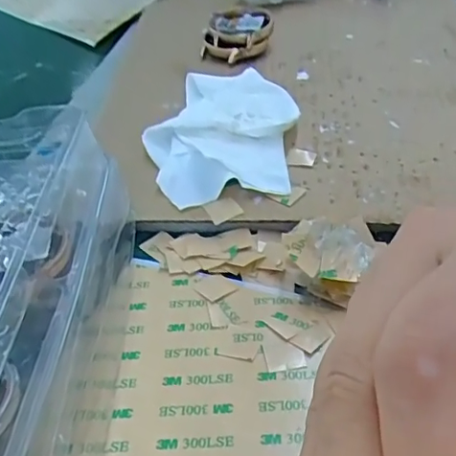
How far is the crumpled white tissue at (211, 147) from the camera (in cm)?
30.3
